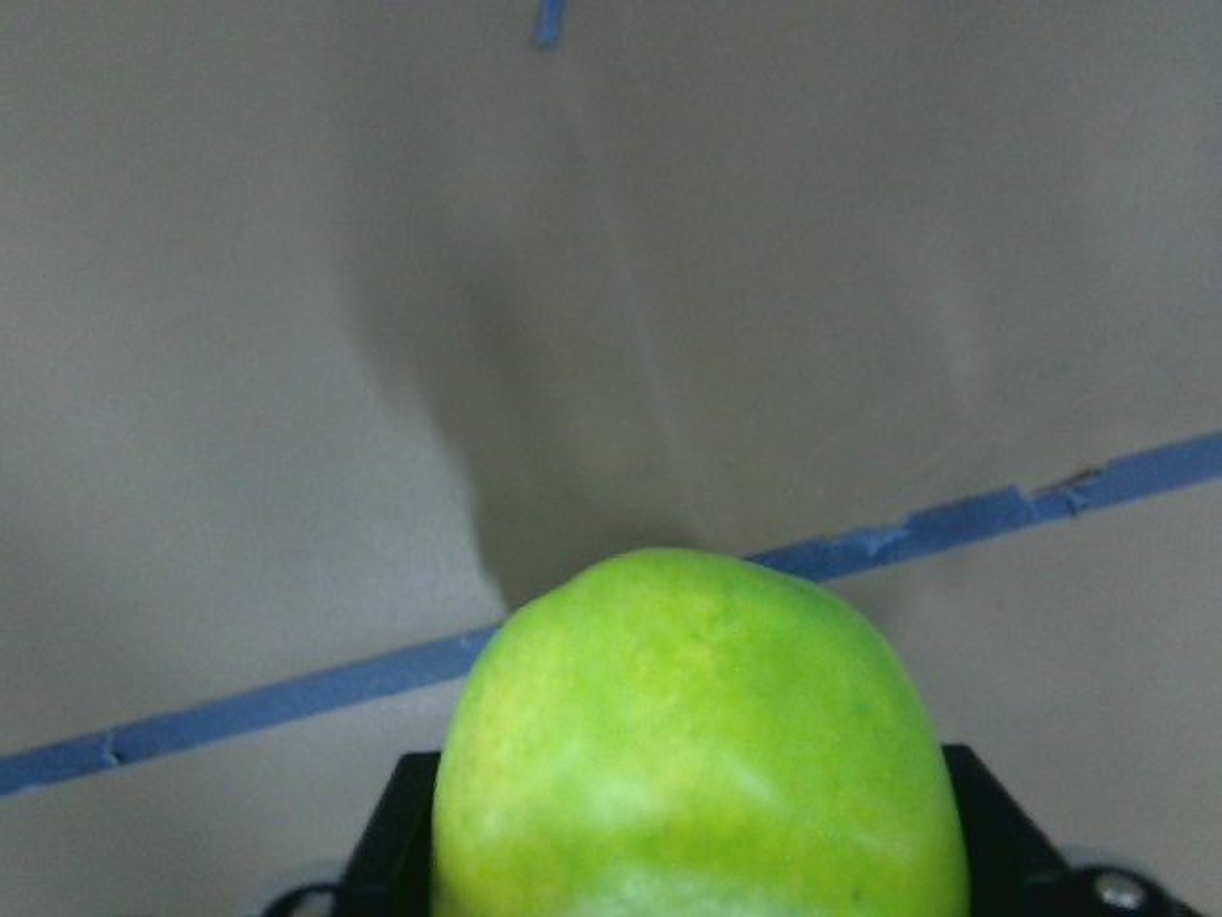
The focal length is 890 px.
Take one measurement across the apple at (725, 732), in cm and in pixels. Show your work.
True size ≈ 7.4 cm
Edge pixels: (451, 732), (932, 732)
Size in pixels = 932 - 451 = 481 px
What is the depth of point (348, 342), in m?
0.150
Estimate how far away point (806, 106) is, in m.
0.136
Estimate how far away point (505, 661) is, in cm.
14.2
